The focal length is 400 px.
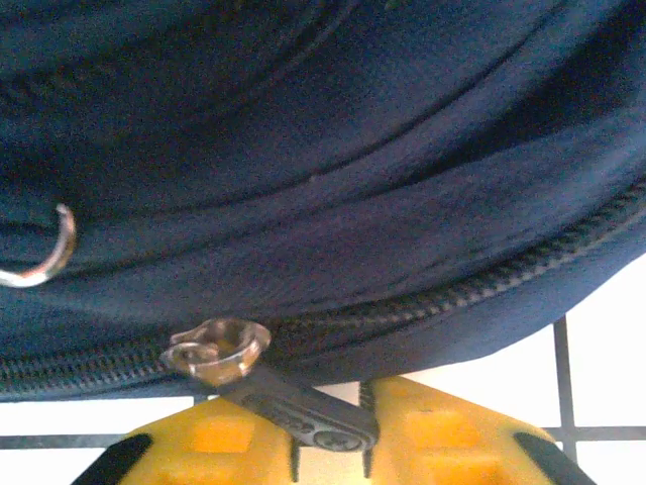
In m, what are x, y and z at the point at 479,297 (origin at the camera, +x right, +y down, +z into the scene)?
(0.028, 0.009, 0.072)

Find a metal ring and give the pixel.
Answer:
(65,246)

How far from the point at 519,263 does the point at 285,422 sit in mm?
49

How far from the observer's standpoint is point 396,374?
8.4cm

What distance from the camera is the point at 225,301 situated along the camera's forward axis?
0.068m

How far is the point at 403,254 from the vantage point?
68mm

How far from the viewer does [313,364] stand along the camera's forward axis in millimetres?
76

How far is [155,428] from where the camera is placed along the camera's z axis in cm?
6.5

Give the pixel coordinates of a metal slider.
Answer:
[217, 349]

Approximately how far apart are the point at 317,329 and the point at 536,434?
0.039 metres

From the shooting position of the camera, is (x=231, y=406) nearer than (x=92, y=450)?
Yes

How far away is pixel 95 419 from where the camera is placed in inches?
4.17

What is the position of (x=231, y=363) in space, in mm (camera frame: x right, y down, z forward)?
(-15, 19, 64)

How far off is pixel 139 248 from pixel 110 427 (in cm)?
6.8

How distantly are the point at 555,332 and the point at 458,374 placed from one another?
0.097 feet

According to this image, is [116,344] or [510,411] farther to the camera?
[510,411]

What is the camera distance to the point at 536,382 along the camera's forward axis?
0.107 meters

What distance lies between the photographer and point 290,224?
2.61 inches
